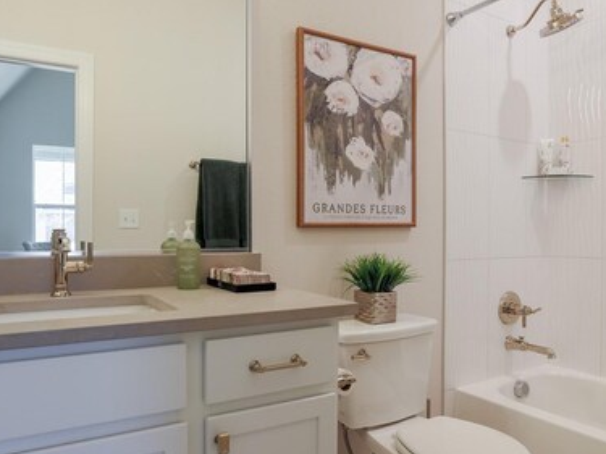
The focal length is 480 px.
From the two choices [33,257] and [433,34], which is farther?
[433,34]

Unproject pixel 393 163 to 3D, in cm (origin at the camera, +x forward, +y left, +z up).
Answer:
(191, -35, 25)

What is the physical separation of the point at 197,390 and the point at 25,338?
1.11 feet

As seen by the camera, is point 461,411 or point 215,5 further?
point 461,411

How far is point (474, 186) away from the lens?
85.4 inches

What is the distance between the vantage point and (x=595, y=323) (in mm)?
2281

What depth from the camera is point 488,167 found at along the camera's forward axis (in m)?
2.22

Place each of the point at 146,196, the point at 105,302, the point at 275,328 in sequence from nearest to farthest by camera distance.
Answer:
the point at 275,328
the point at 105,302
the point at 146,196

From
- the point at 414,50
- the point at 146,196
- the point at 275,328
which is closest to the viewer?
the point at 275,328

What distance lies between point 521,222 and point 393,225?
0.81 metres

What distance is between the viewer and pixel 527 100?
2388 mm

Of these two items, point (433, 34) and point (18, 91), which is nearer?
point (18, 91)

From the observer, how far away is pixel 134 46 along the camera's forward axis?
1.47 metres

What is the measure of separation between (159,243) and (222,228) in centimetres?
21

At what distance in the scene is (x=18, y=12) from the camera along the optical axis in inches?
51.0

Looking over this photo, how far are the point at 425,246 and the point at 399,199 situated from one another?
0.82 ft

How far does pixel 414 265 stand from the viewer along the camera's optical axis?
1985mm

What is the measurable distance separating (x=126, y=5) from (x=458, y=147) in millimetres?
1408

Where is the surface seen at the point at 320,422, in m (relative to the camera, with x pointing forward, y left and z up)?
(1.10, -0.04, -0.45)

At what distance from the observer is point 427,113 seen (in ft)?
6.67

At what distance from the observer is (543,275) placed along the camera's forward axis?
243 cm

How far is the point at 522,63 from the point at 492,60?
23 cm

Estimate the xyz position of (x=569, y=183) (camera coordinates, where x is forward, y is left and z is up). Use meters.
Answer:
(2.39, -1.30, 0.21)
